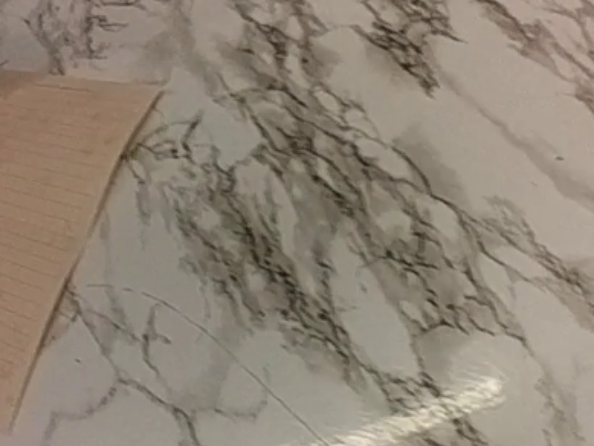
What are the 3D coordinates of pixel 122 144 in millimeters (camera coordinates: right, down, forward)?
(-97, -45, 283)

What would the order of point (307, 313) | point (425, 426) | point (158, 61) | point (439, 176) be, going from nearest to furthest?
point (425, 426), point (307, 313), point (439, 176), point (158, 61)

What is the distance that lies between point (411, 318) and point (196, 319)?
0.099 metres

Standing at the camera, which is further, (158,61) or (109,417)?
(158,61)

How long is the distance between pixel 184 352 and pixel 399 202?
12.8cm

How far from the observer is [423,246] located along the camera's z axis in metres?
0.251

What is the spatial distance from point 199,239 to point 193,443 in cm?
9.8

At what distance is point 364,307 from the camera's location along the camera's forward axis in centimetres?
23.7

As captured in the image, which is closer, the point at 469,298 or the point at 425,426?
the point at 425,426

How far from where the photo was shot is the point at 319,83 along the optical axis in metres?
0.301

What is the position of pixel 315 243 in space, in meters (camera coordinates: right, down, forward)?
(0.009, 0.010, 0.253)

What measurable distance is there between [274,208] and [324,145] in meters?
0.046

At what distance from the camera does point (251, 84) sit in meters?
0.301

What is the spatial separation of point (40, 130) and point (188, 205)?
11.4 cm

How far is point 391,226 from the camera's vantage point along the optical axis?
0.841ft

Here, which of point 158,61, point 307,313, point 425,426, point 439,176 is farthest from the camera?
point 158,61

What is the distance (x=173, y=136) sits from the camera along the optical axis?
285mm

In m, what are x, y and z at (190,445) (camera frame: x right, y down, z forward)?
(-0.046, 0.095, 0.209)

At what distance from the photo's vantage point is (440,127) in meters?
0.285

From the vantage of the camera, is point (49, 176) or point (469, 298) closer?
point (469, 298)

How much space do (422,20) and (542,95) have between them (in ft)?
0.306

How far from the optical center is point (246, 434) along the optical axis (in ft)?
0.693

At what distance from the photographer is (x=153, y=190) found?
268 millimetres
